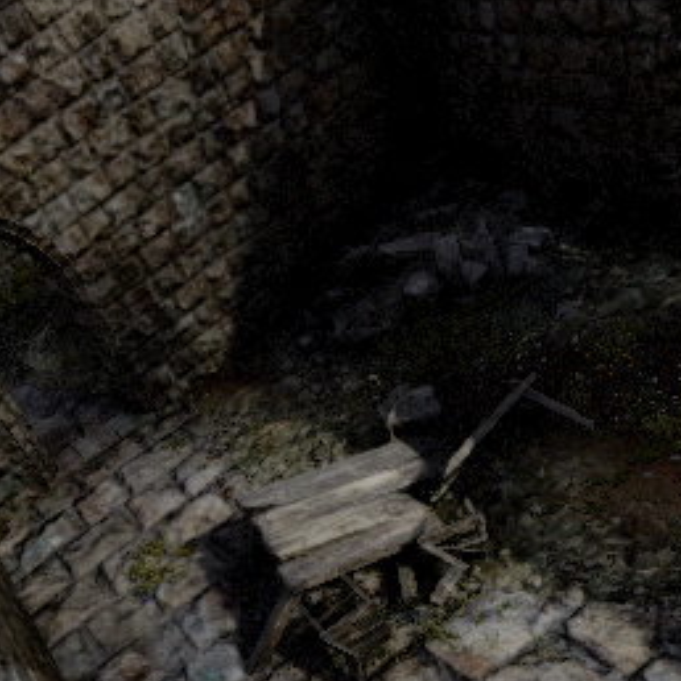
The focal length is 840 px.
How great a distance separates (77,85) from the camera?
37.4ft

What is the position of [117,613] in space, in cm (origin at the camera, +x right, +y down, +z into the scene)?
(-275, 337, 986)

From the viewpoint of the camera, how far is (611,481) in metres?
8.83

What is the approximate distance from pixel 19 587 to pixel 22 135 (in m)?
5.99

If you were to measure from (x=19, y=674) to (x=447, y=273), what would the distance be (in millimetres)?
7762

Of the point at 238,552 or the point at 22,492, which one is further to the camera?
the point at 22,492

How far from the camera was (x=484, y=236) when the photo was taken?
41.1ft

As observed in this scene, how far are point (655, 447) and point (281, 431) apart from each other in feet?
15.5

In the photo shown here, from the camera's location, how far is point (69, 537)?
11417 millimetres

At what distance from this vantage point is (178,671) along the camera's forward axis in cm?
880

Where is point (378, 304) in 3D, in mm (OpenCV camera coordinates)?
(441, -396, 12682)

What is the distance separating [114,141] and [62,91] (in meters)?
0.93

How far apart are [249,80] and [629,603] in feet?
28.1

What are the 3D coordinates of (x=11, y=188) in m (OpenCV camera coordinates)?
(-4.35, -1.97, 11.23)

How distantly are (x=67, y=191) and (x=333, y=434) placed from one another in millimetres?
4864

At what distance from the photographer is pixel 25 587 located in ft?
35.5

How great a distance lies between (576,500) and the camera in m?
9.00

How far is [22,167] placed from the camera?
36.9ft

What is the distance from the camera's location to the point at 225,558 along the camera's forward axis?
10099 millimetres
